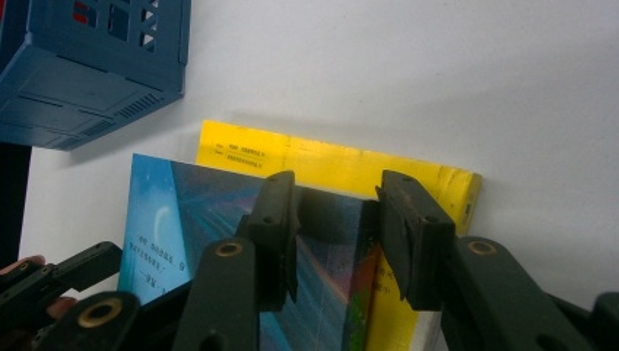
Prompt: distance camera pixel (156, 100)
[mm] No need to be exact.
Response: 237

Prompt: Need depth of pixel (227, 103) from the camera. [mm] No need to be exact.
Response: 201

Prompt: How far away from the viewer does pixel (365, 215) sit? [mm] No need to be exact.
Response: 87

